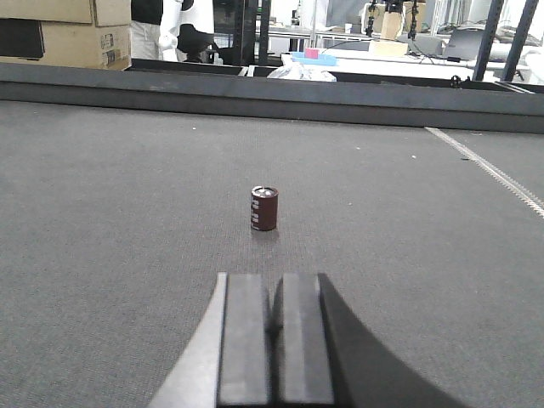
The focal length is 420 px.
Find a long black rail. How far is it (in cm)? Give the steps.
Pixel: (256, 84)
Edge pixels: (270, 117), (273, 79)
Apparent size = √((273 − 270)² + (117 − 79)²) = 38 px
Physical size ≈ 7.7 cm
Depth = focal length × physical size / apparent size = 420 × 7.7 / 38 = 85.1 cm
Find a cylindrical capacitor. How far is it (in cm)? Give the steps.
Pixel: (264, 209)
Edge pixels: (264, 187), (264, 230)
Apparent size = 230 − 187 = 43 px
Physical size ≈ 4.7 cm
Depth = focal length × physical size / apparent size = 420 × 4.7 / 43 = 45.9 cm
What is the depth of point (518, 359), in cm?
31.3
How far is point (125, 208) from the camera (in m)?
0.488
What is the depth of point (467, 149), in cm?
78.1
